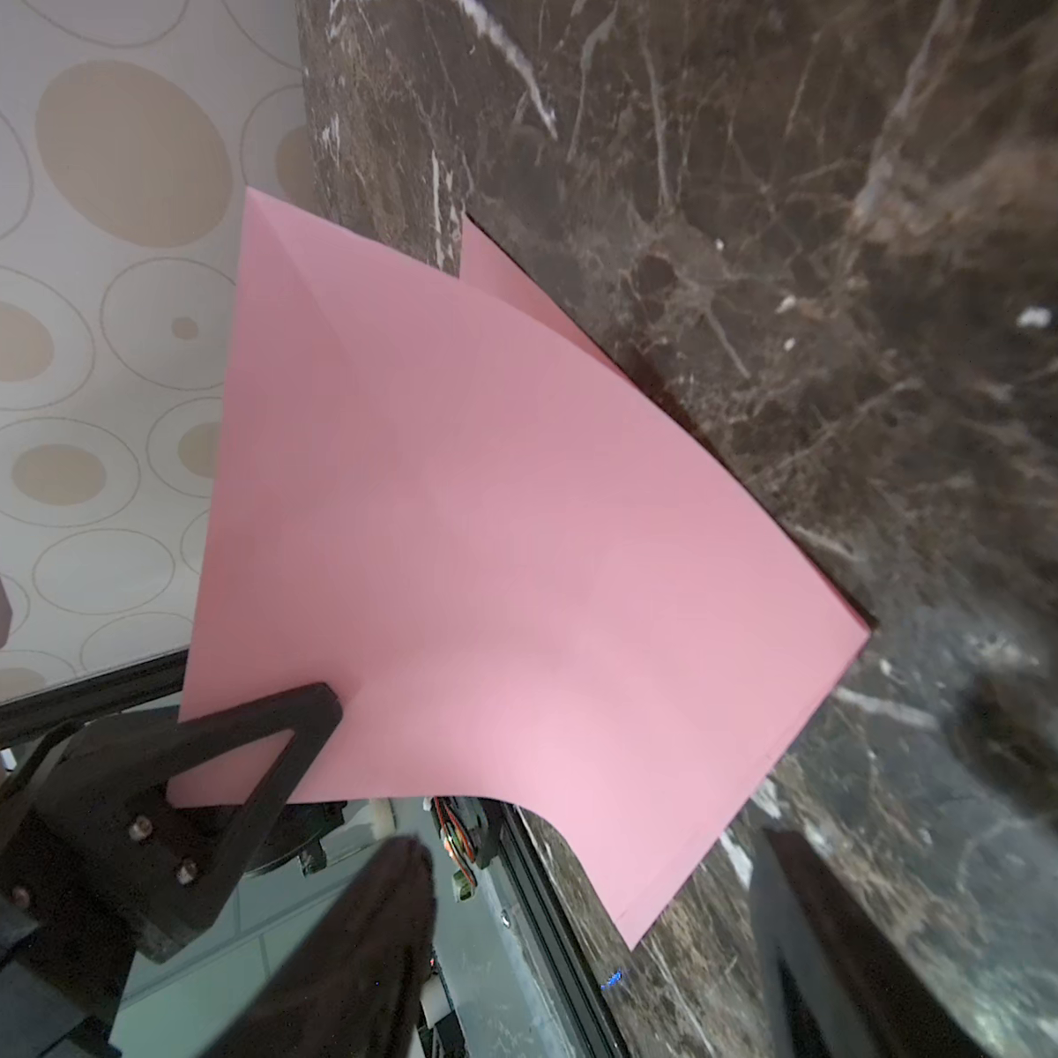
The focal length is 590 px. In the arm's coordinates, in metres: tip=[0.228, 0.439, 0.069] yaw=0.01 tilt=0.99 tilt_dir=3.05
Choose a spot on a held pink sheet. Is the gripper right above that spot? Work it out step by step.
Held pink sheet: at (480, 549)
Where the gripper would land: (815, 732)
Gap right in the picture ≈ -0.102 m
Gap up in the picture ≈ 0.008 m
Picture right, in the arm's axes = (cos(yaw), sin(yaw)) = (cos(0.01), sin(0.01)) = (1.000, 0.010)
Picture up, in the arm's axes = (-sin(yaw), cos(yaw)) = (-0.010, 1.000)
Move = gap right × picture right + gap up × picture up = -0.102 × (1.000, 0.010) + 0.008 × (-0.010, 1.000) = (-0.102, 0.007) m
Goal = tip + move = (0.228, 0.439) + (-0.102, 0.007) = (0.126, 0.446) m
Length of the move = √((-0.102)² + 0.007²) = 0.102 m
Lined up (within 0.02 m)? 0.102 ≥ 0.02, so no
